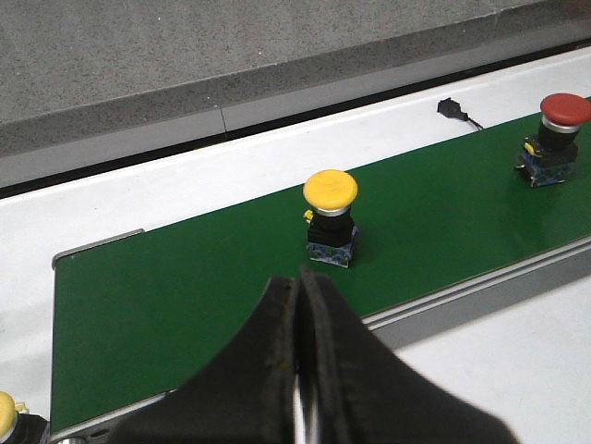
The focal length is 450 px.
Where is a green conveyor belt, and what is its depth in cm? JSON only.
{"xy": [150, 302], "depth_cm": 35.1}
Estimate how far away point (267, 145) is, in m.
0.576
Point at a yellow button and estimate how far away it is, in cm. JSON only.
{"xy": [331, 190], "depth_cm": 31.5}
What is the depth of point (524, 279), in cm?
40.6
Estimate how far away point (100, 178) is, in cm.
55.7
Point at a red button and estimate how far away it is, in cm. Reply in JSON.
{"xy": [563, 108], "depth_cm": 35.3}
